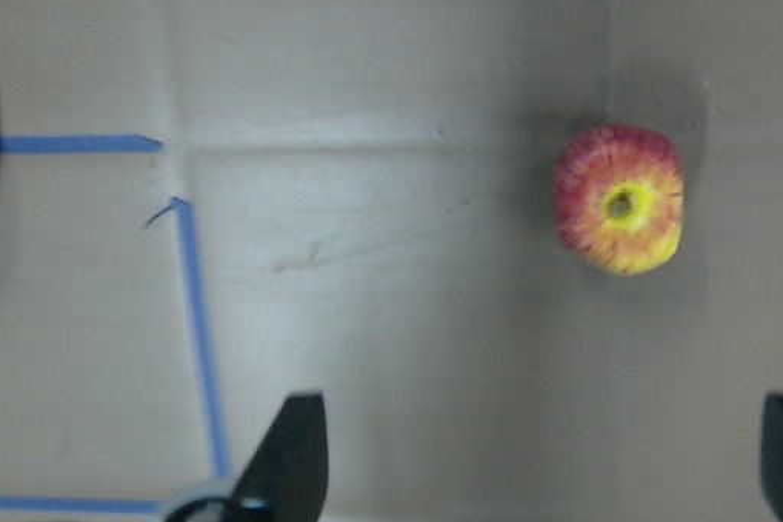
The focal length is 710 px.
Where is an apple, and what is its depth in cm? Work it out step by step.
Pixel: (617, 173)
Edge pixels: (618, 125), (618, 273)
Apparent size = 273 - 125 = 148 px
True size: about 6.5 cm
Distance from the camera = focal length * true size / apparent size = 710 * 6.5 / 148 = 31.2 cm
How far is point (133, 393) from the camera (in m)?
0.416
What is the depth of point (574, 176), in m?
0.310
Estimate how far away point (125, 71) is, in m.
0.377
